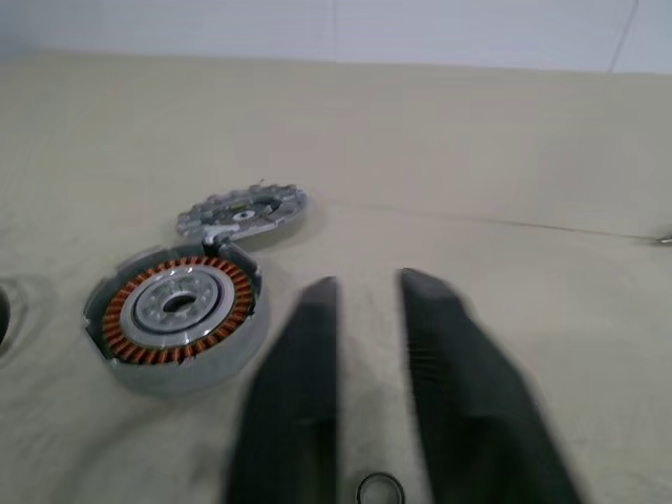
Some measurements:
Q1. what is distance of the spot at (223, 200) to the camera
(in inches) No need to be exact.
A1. 11 inches.

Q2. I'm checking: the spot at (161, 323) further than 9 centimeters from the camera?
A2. Yes.

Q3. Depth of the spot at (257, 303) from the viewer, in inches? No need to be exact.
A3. 8 inches.

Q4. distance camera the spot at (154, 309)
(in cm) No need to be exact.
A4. 19 centimeters.

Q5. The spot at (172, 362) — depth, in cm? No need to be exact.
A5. 17 centimeters.

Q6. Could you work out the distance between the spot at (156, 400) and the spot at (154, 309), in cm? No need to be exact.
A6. 4 centimeters.

